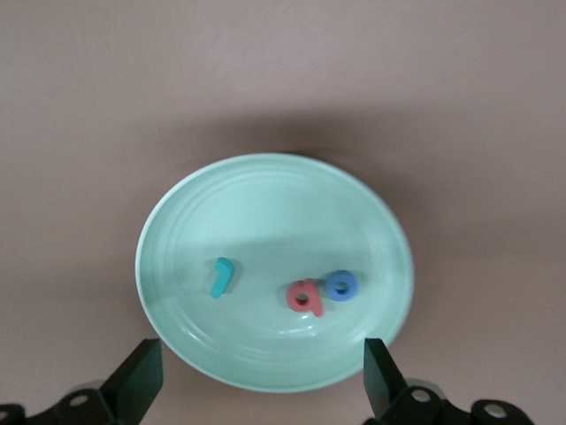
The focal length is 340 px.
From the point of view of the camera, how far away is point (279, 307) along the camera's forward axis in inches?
10.96

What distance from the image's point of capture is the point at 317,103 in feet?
0.75

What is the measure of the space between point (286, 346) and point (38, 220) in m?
0.22

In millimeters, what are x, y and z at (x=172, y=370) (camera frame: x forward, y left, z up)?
(314, 104, -142)

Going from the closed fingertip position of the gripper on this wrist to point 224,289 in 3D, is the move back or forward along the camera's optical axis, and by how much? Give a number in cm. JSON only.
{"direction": "forward", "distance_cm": 10.5}

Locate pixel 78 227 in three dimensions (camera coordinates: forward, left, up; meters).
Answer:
(0.266, 0.162, -0.008)

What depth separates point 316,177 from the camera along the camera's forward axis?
0.23 meters

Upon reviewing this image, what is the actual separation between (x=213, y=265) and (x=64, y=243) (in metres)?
0.12

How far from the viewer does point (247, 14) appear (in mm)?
210

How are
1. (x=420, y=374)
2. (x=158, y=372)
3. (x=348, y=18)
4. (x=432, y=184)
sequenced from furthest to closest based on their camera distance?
(x=420, y=374) > (x=432, y=184) > (x=348, y=18) > (x=158, y=372)

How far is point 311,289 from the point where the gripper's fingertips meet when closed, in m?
0.10

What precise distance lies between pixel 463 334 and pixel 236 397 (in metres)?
0.21

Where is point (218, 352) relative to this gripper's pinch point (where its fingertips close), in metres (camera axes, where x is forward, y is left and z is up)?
(0.120, 0.045, -0.051)

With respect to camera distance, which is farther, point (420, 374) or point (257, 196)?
point (420, 374)

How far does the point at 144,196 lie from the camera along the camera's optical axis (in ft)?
0.84

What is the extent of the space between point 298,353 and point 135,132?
0.21 meters

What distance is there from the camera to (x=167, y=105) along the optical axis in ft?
0.76

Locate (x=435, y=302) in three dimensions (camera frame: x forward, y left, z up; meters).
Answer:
(0.279, -0.122, -0.070)

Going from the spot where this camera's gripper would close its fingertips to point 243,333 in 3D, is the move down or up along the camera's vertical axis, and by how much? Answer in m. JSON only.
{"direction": "down", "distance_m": 0.036}

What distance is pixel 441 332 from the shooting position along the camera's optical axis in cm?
28.9

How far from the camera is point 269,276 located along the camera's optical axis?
270mm

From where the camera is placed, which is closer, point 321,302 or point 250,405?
point 321,302

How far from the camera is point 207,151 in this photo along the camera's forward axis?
0.794ft

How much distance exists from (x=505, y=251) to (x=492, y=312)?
57 millimetres

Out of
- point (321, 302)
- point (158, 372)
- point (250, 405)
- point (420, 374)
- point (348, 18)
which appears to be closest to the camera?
point (158, 372)

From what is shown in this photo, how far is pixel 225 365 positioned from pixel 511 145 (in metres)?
0.27

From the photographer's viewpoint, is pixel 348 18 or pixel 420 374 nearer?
pixel 348 18
